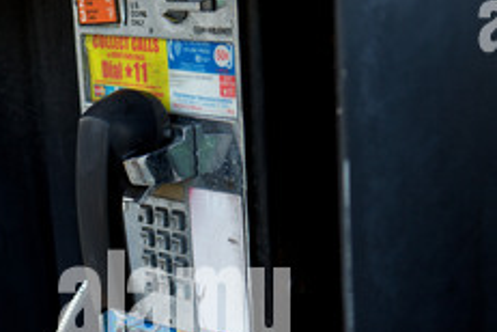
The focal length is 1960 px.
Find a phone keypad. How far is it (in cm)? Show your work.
Location: (162, 257)
Opposite edges: (151, 199), (177, 326)
Apparent size = sqrt((177 - 151)**2 + (326 - 199)**2) = 130 px
True size ~ 8.5 cm
Depth = focal length * true size / apparent size = 1960 * 8.5 / 130 = 128.2 cm
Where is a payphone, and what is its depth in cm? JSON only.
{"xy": [177, 311], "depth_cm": 129.1}
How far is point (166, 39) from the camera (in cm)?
122.8
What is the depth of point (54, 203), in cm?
148.5
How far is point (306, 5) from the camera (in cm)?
118.2
